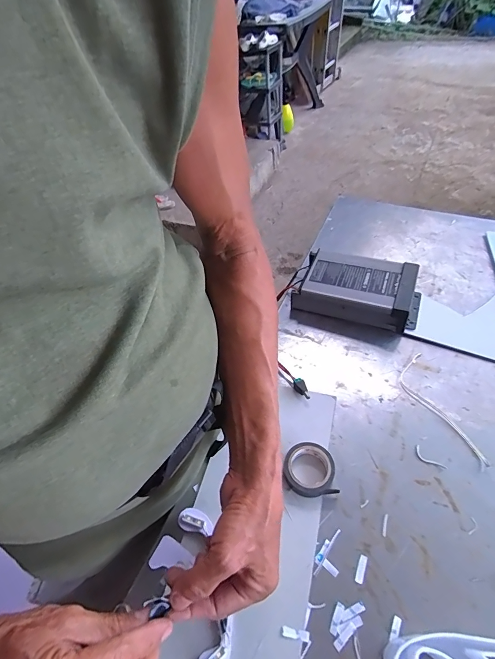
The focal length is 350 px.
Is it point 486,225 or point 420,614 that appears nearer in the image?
point 420,614

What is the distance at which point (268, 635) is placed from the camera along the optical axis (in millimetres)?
324

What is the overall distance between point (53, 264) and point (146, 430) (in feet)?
0.431

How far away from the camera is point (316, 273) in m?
0.566

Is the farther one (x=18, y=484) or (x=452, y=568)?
(x=452, y=568)

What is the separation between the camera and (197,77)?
197 mm

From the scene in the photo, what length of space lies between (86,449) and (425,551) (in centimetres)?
35.2

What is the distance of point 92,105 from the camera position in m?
0.159

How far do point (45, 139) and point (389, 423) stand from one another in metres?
0.453

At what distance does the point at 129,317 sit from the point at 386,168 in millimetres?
2663

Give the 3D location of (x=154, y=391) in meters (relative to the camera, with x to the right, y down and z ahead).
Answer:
(-0.066, 0.045, 0.250)

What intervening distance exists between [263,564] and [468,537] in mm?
236

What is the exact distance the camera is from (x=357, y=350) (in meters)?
0.524

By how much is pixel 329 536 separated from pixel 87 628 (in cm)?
23.9

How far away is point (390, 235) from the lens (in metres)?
0.690

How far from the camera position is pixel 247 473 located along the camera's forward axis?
0.303 meters

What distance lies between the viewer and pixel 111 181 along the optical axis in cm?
18.0

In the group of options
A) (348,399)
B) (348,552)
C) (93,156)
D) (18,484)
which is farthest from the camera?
(348,399)

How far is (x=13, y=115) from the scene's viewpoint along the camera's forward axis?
13.8 cm

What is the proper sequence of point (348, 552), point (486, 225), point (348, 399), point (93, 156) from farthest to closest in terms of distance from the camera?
point (486, 225), point (348, 399), point (348, 552), point (93, 156)

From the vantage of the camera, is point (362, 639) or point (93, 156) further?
point (362, 639)

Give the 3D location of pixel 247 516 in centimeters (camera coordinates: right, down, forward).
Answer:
(0.0, 15.0, 28.1)

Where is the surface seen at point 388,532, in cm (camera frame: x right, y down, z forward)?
(15.1, 21.8, 37.4)
